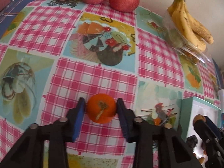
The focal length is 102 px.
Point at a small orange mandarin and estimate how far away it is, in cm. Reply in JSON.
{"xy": [101, 110], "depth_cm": 9.8}
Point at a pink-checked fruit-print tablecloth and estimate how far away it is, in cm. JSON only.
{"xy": [94, 72], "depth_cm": 14.0}
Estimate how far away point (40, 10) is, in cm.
16.8
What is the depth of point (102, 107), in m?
0.099
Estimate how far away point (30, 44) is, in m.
0.138
